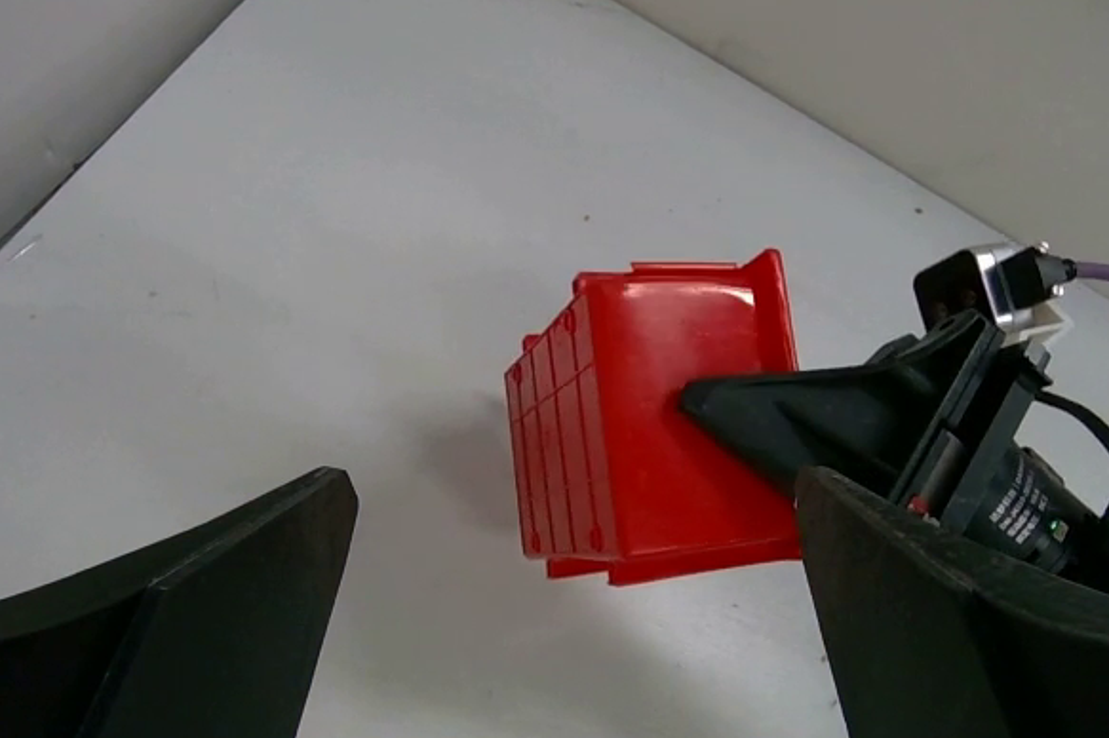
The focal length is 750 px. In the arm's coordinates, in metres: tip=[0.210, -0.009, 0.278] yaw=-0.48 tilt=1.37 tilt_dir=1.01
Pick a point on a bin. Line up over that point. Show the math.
Bin: at (651, 421)
Going straight down, the gripper lands at: (393, 654)
Error right in the picture: about 0.060 m
Error up in the picture: about 0.058 m
Picture right, in the arm's axes = (cos(yaw), sin(yaw)) = (cos(-0.48), sin(-0.48)) = (0.887, -0.462)
Picture up, in the arm's axes = (-sin(yaw), cos(yaw)) = (0.462, 0.887)
Move = error right * picture right + error up * picture up = 0.060 * (0.887, -0.462) + 0.058 * (0.462, 0.887) = (0.080, 0.024) m
Target = tip + move = (0.210, -0.009) + (0.080, 0.024) = (0.290, 0.015) m
Distance to move = sqrt(0.080^2 + 0.024^2) = 0.084 m
Lined up to begin with (within 0.02 m)? 0.084 >= 0.02, so no
